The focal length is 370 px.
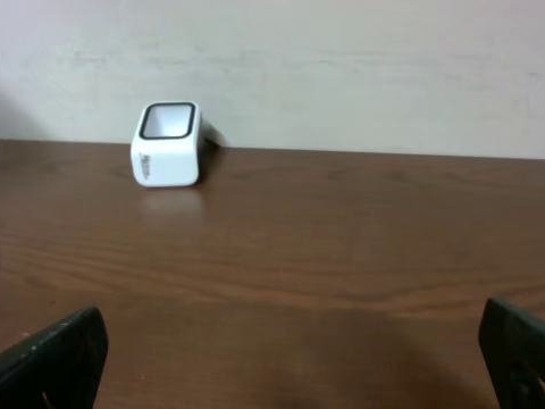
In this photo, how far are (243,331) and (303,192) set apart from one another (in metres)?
0.231

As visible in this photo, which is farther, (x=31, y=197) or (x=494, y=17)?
(x=31, y=197)

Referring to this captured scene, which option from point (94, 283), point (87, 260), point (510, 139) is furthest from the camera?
point (510, 139)

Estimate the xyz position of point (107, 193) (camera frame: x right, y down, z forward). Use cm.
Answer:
(-22.3, -1.5, 50.7)

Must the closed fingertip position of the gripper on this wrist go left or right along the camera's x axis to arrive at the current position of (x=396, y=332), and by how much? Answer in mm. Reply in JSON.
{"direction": "right", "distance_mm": 95}

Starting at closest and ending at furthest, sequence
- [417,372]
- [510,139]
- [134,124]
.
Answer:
[417,372]
[510,139]
[134,124]

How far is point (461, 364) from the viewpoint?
262mm

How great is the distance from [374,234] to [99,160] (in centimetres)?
45.0

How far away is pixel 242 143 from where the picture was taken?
2.036ft

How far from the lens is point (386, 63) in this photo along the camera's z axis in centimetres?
51.7

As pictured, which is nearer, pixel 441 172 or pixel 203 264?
pixel 203 264

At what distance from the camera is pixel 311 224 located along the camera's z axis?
42.3 centimetres

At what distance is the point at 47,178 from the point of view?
551mm

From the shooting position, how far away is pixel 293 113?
1.896 feet

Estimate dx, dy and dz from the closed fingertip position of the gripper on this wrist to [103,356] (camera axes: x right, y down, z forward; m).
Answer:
(-0.048, 0.005, 0.002)

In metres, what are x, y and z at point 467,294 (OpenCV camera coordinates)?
(0.173, 0.080, 0.318)

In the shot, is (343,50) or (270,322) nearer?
(270,322)

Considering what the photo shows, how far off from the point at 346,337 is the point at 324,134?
370mm

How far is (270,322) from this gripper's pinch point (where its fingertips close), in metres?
0.219

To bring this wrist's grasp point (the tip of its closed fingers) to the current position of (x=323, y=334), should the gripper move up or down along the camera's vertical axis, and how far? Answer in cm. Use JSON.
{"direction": "down", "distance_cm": 6.9}

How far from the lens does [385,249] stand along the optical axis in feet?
1.241

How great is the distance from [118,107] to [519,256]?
0.613 metres

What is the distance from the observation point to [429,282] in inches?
13.17

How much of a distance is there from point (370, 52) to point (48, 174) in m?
0.506

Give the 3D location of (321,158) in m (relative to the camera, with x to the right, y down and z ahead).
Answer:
(0.078, -0.072, 0.576)

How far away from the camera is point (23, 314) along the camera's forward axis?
325 mm

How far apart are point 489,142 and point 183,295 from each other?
1.625ft
